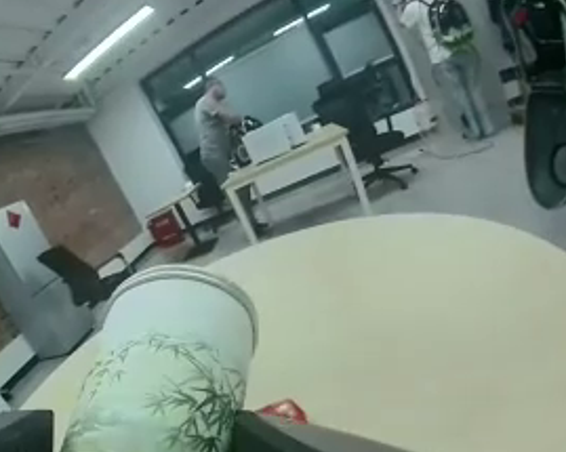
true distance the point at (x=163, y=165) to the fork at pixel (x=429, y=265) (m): not in frame
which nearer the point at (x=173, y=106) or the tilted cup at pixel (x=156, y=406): tilted cup at pixel (x=156, y=406)
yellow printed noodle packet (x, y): not in this picture
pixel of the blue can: no blue can in this image
